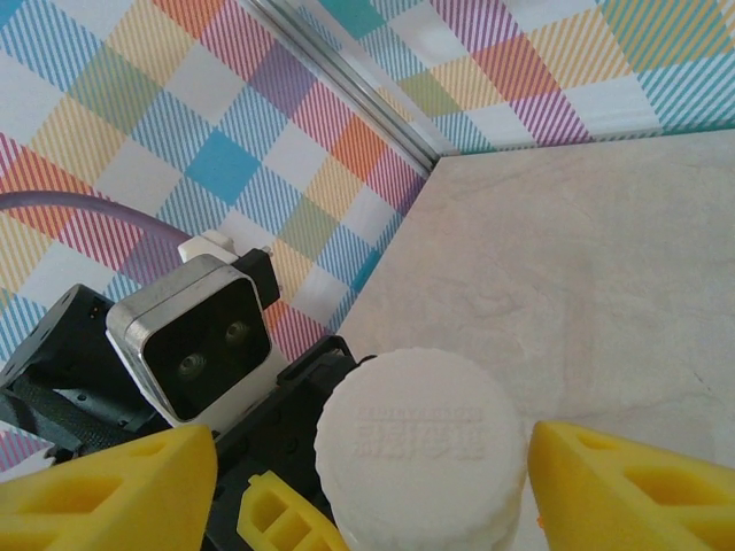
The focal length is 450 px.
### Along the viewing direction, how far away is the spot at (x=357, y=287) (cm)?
That's 86.2cm.

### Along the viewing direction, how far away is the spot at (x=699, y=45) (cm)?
That's 40.5cm.

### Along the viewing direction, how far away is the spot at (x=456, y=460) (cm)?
That's 8.2cm.

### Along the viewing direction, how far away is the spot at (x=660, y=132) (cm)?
That's 51.5cm.

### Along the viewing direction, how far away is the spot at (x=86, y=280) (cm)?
That's 63.7cm.

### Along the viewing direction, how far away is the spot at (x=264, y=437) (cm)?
That's 17.1cm.

